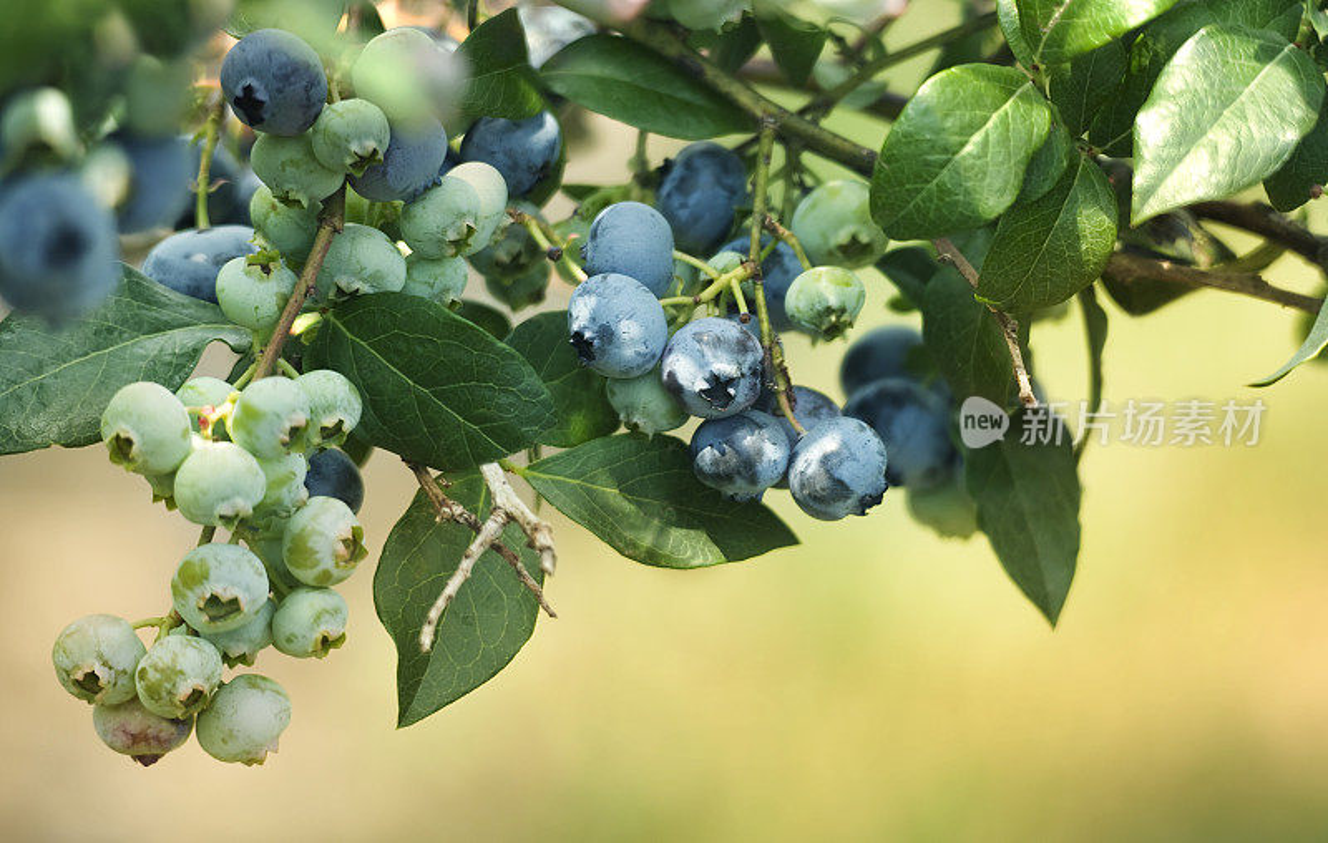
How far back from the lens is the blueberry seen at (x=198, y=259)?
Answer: 25.1 cm.
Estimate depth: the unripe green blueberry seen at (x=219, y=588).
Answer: 21.9 cm.
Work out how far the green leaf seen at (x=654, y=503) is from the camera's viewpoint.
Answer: 25.8 cm.
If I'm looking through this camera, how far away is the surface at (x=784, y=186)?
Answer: 29.0 cm.
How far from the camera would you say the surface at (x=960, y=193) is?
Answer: 23.7 cm.
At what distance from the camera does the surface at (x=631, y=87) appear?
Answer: 27.8 cm.
